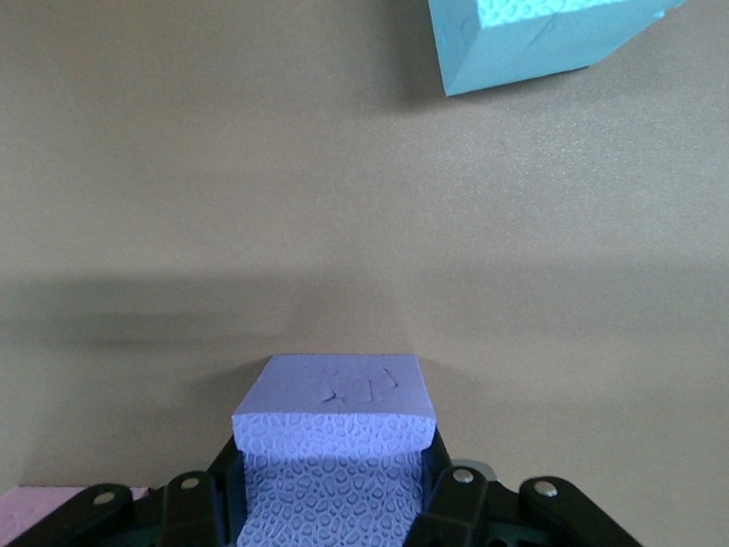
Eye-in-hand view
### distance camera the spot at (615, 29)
5.2 in.

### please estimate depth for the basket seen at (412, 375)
Not in view.

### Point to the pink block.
(34, 501)

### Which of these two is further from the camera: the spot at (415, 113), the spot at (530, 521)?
The spot at (415, 113).

